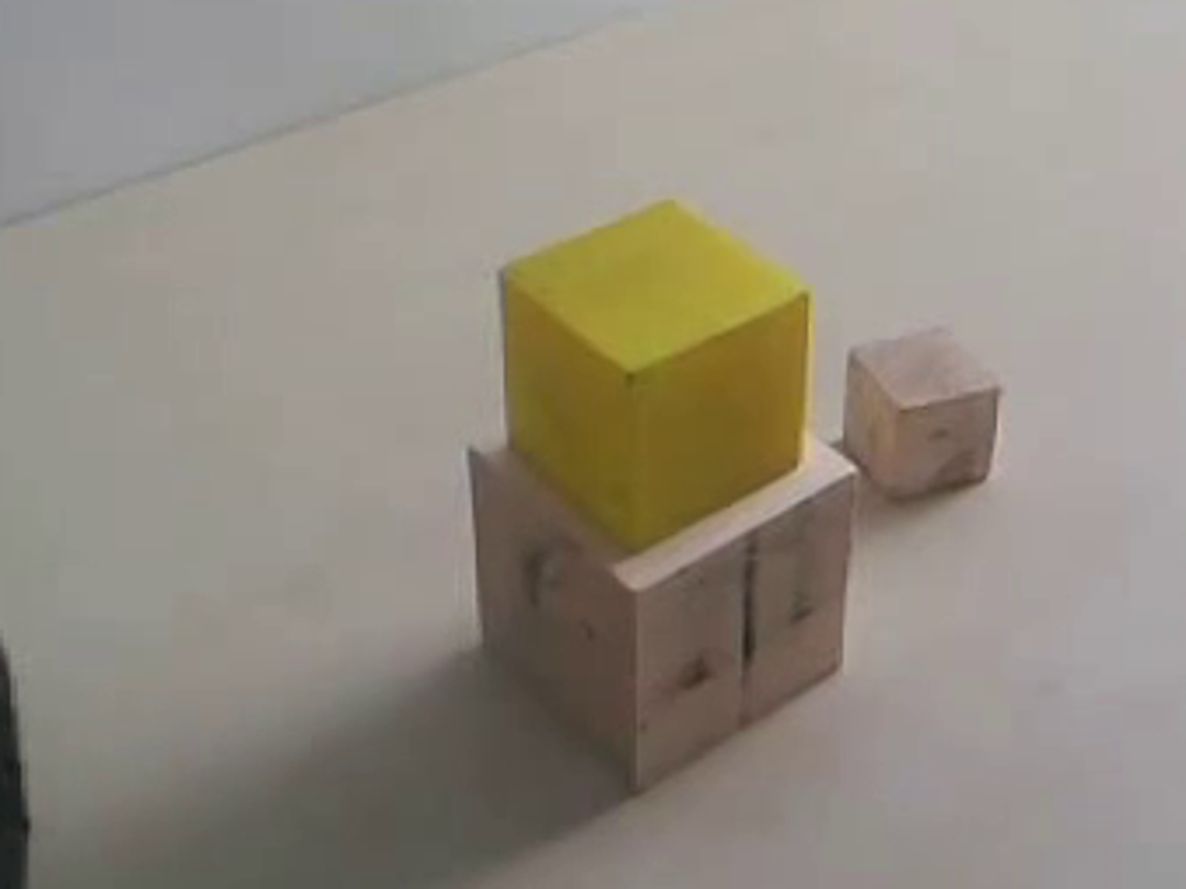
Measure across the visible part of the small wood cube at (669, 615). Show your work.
True size: about 10.8 cm
Endpoints: (485, 621), (845, 610)
Size in pixels = sqrt((845 - 485)^2 + (621 - 610)^2) = 360 px
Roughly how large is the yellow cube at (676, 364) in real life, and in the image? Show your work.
True size: about 9.2 cm
Endpoints: (508, 432), (810, 311)
Size in pixels = sqrt((810 - 508)^2 + (432 - 311)^2) = 325 px
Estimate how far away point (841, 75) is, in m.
0.849
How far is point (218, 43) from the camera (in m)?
0.760
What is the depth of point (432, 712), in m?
0.508
